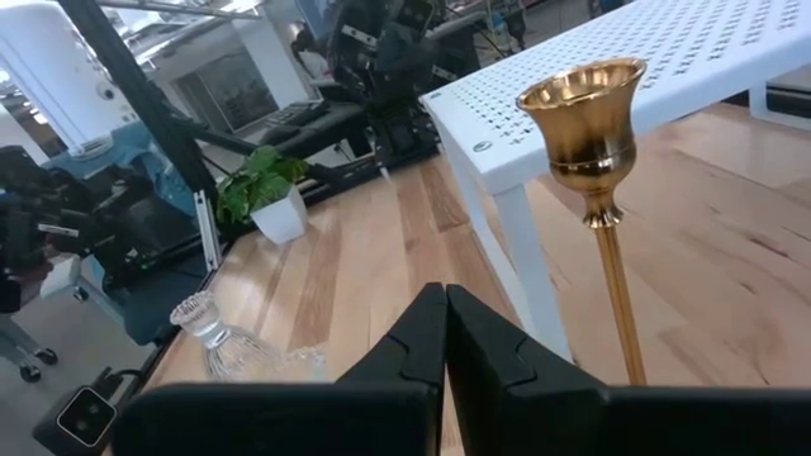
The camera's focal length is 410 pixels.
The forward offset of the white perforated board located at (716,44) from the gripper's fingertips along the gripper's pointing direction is 0.124 metres.
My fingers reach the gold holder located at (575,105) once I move 0.034 metres to the right, 0.048 metres up and 0.019 metres forward.
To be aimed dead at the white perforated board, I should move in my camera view up.
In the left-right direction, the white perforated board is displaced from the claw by 0.141 metres to the right.
